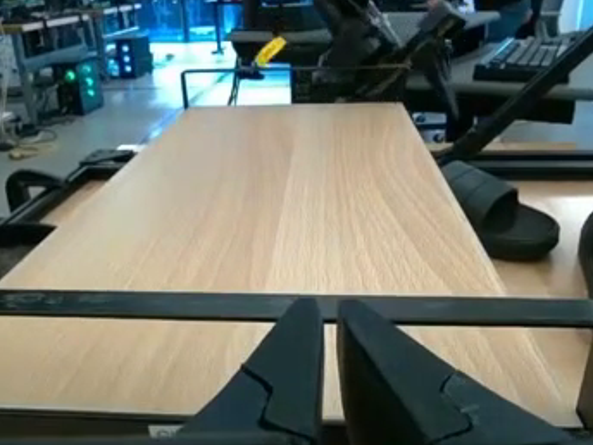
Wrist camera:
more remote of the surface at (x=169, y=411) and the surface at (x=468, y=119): The surface at (x=468, y=119)
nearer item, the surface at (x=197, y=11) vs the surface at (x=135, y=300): The surface at (x=135, y=300)
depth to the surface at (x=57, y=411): 15 centimetres
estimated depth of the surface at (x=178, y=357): 17 centimetres
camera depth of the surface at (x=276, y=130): 42 centimetres
